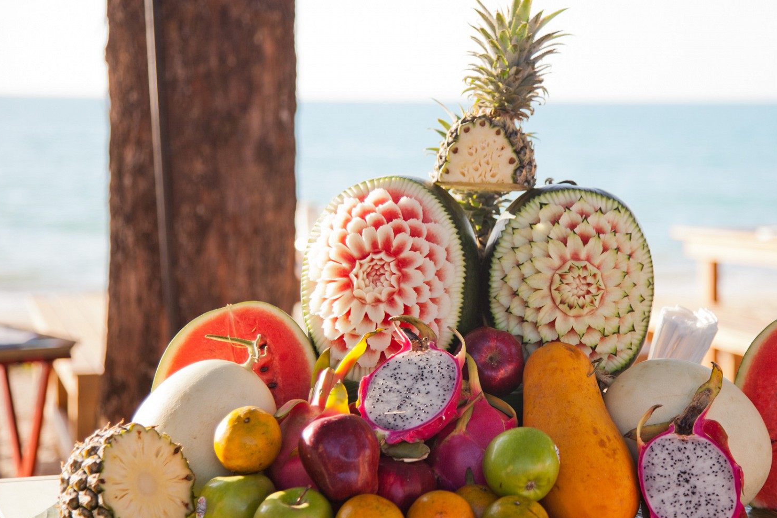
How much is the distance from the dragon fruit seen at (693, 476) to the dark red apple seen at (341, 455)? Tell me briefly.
It's about 33.6 cm.
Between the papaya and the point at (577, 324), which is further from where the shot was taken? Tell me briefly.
The point at (577, 324) is further.
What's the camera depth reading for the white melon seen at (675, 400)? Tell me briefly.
111.2 cm, roughly.
